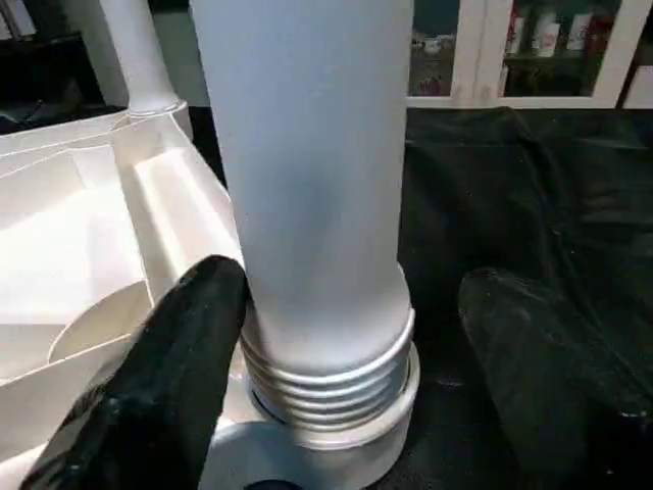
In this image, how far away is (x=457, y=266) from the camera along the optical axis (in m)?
0.23

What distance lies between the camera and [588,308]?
0.19 m

